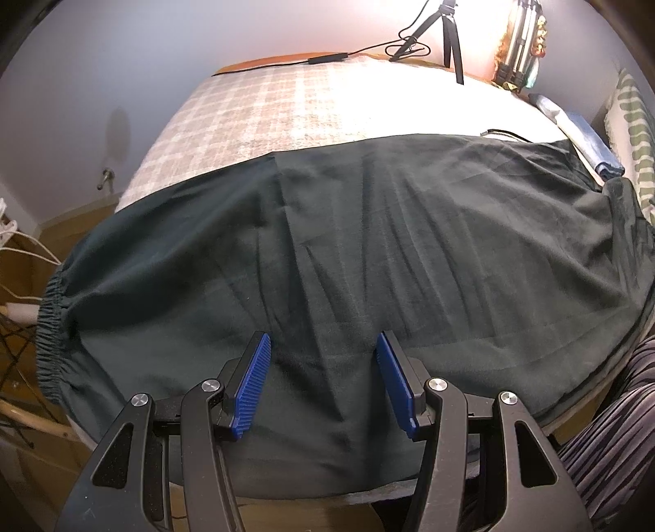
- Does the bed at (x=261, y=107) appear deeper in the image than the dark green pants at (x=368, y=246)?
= Yes
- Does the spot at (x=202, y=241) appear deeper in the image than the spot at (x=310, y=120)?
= No
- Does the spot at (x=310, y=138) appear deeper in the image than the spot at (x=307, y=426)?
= Yes
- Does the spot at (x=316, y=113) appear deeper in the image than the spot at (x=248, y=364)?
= Yes
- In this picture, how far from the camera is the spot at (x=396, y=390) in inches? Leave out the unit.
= 3.1
